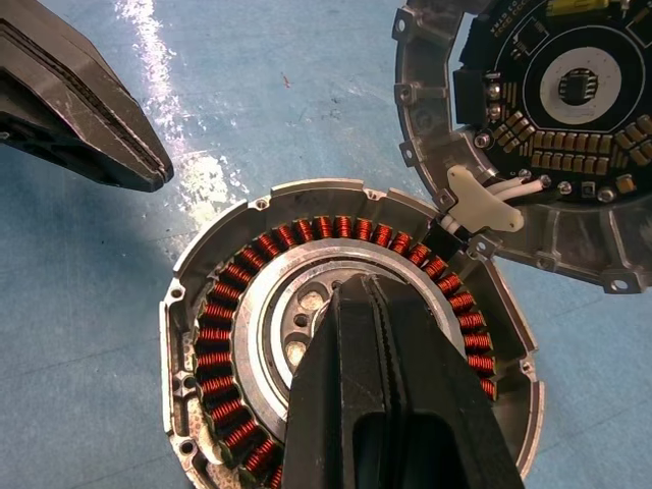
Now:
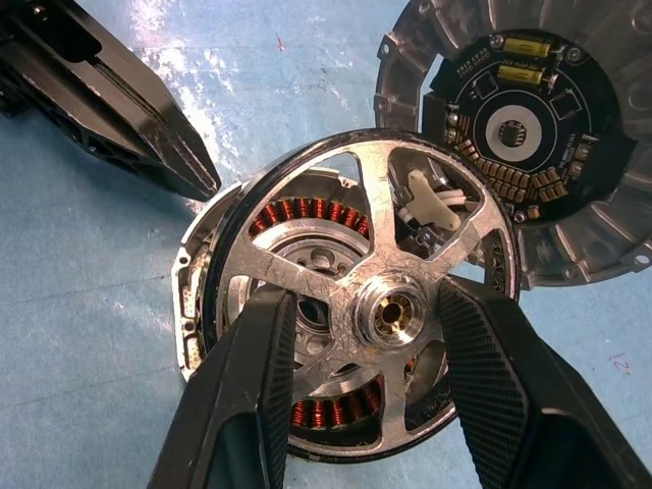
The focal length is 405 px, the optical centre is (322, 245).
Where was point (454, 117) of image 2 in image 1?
[496, 89]
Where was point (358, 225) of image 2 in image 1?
[393, 243]
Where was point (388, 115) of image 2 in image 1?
[413, 106]
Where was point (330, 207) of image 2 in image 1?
[357, 225]
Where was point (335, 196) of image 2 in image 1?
[363, 212]
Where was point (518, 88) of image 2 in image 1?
[577, 24]
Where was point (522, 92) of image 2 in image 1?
[583, 28]
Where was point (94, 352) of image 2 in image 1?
[80, 440]
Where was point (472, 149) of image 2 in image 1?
[524, 122]
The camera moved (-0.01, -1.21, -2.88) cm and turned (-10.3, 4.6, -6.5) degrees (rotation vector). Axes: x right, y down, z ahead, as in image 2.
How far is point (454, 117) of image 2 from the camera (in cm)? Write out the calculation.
In image 1: (496, 89)
Lens distortion: small
With the camera's turn undone = (496, 89) rotated by (10.3, -4.6, 6.5) degrees = (493, 26)
Shift in y = 26 - 117 = -91 px
Pixels from centre = 26 - 245 = -219 px
Depth = (focal length * move down - pixels from centre * move ahead) / shift = (405 * (-1.21) - (-219) * (-2.88)) / (-91) = (-490.05 - 630.72) / (-91) = -1120.77 / (-91) = 12.3 cm
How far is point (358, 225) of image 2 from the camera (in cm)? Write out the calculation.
In image 1: (393, 243)
Lens distortion: small
With the camera's turn undone = (393, 243) rotated by (10.3, -4.6, 6.5) degrees = (365, 176)
Shift in y = 176 - 225 = -49 px
Pixels from centre = 176 - 245 = -69 px
Depth = (focal length * move down - pixels from centre * move ahead) / shift = (405 * (-1.21) - (-69) * (-2.88)) / (-49) = (-490.05 - 198.72) / (-49) = -688.77 / (-49) = 14.1 cm
